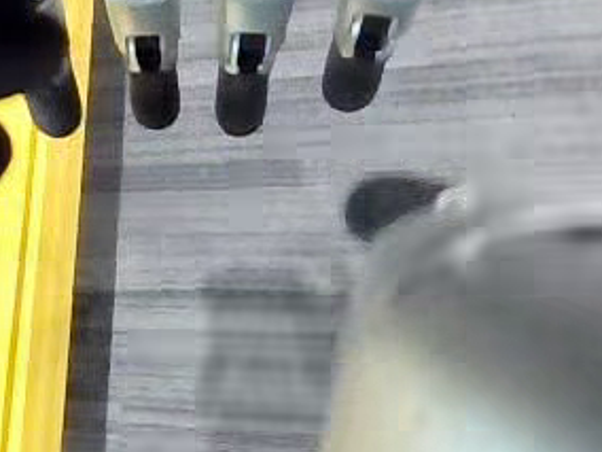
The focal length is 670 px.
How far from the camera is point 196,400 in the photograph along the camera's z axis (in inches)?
22.62

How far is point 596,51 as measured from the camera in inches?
22.07

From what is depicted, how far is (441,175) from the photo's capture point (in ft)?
1.850

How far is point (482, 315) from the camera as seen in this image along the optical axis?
179 mm

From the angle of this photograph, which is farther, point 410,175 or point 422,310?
point 410,175

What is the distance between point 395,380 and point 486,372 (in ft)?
0.071

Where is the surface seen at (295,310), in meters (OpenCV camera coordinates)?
(-0.006, 0.069, 0.571)

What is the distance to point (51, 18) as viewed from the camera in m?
0.072

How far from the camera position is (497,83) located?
56.7 cm

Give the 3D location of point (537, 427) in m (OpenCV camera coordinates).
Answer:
(0.046, 0.040, 0.154)

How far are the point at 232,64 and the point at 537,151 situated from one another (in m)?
0.428

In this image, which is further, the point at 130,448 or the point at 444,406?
the point at 130,448

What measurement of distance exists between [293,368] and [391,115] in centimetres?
22.2

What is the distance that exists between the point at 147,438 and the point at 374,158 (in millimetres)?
304

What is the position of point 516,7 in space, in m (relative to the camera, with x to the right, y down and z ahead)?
(0.170, -0.178, 0.573)

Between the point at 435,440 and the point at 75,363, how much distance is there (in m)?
0.483

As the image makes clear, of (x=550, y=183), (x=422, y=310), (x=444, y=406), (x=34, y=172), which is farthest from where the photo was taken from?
(x=550, y=183)

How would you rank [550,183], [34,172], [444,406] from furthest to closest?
[550,183] > [34,172] > [444,406]

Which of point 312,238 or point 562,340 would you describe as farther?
point 312,238

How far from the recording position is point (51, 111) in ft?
0.521

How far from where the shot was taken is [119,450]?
0.578 metres

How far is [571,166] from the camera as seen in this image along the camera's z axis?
551mm

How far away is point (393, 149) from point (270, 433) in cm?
25.1
